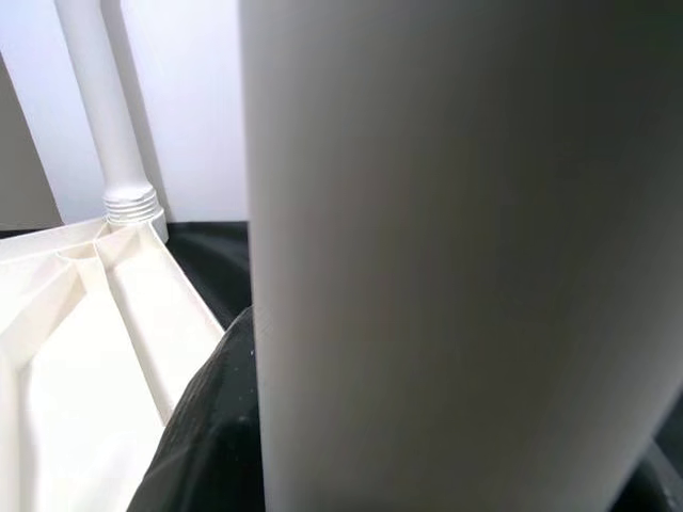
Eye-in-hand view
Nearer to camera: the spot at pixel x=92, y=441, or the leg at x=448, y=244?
The leg at x=448, y=244
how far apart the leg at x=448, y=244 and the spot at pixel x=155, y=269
40.2 centimeters
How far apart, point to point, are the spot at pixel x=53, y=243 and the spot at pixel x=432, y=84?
46.8 centimeters
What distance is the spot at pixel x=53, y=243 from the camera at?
41.6 centimeters
